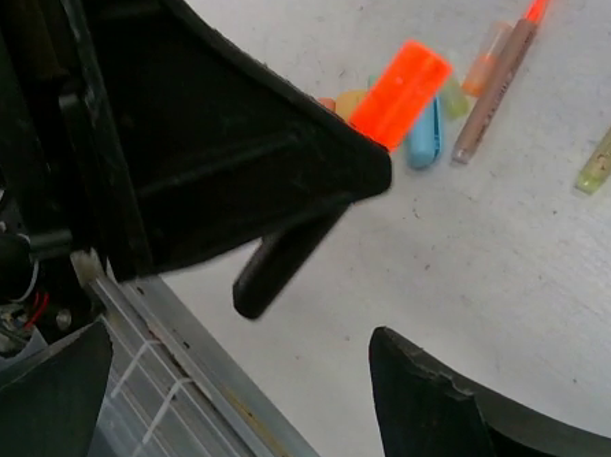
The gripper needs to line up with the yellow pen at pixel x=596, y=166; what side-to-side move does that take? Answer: For the yellow pen at pixel x=596, y=166: 17.1 cm right.
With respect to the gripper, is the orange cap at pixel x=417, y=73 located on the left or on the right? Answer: Right for the orange cap at pixel x=417, y=73.
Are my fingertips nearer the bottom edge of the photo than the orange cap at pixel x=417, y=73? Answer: Yes.
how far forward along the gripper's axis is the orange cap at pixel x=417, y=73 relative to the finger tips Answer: Around 6.3 cm to go.
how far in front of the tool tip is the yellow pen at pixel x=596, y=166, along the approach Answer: 12.9 cm or so.
